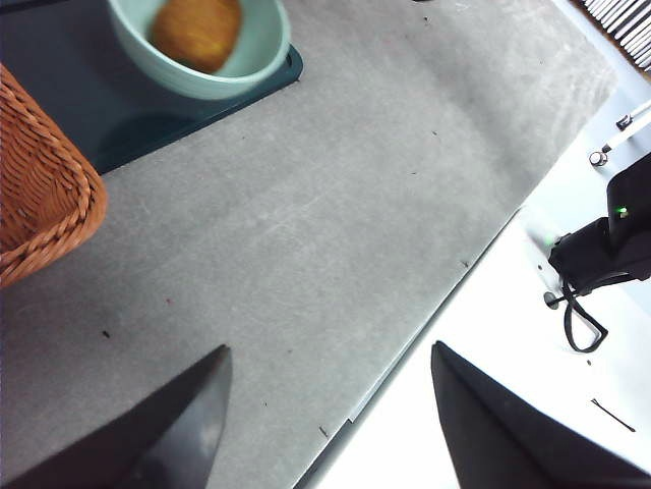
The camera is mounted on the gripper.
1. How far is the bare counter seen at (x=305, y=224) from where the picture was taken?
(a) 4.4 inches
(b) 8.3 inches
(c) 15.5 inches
(c)
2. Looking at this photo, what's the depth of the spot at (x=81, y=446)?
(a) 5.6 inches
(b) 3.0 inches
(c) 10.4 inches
(b)
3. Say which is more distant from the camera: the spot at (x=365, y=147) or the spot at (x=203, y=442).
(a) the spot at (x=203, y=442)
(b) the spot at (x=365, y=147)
(b)
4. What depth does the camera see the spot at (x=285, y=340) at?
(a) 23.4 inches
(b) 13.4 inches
(b)
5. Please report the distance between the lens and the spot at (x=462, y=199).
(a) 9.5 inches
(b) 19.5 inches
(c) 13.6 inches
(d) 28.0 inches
(b)
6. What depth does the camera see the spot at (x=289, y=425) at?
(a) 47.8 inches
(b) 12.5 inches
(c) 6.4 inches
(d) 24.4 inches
(b)
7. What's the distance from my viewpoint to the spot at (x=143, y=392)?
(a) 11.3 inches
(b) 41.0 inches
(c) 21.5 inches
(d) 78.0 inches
(a)
